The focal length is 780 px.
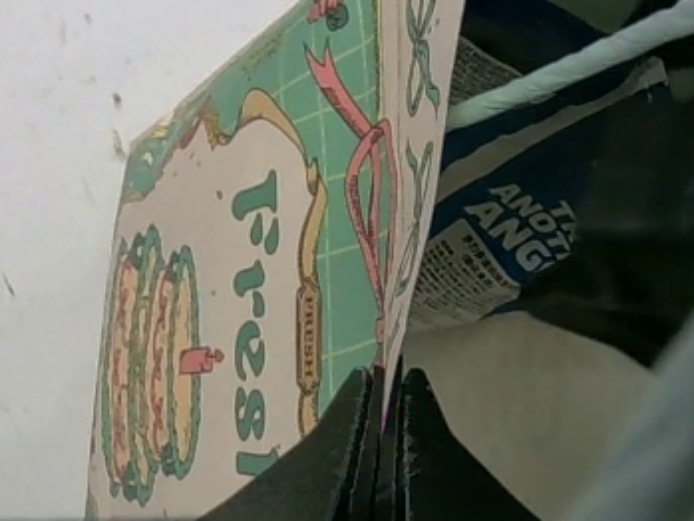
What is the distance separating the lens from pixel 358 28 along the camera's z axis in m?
0.170

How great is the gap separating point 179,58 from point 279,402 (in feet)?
1.051

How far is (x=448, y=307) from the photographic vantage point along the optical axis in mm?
319

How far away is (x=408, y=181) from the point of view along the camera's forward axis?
14.1 centimetres

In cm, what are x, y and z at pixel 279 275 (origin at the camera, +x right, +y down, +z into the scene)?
(-1.6, 0.4, 18.6)

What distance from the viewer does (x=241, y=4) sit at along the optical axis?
0.453 meters

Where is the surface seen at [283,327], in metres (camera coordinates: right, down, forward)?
(-0.014, 0.015, 0.180)

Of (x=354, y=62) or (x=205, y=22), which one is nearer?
(x=354, y=62)

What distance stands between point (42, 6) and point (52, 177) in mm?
105

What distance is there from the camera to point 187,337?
22.5 centimetres

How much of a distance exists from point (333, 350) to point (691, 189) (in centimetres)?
8.5

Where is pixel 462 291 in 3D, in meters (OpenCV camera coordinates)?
(0.046, 0.012, 0.308)

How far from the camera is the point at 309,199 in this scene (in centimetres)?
18.0

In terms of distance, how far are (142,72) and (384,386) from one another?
1.202ft

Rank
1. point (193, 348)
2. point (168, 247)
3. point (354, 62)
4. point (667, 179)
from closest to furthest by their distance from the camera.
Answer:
point (667, 179)
point (354, 62)
point (193, 348)
point (168, 247)

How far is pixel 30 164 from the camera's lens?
447 mm

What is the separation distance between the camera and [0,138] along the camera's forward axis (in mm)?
453

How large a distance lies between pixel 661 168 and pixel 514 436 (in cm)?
26.8

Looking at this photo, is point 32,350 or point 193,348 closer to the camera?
point 193,348

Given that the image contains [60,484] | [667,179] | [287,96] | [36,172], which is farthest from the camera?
[36,172]

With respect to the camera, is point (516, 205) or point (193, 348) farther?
point (516, 205)

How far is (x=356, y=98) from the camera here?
165 millimetres
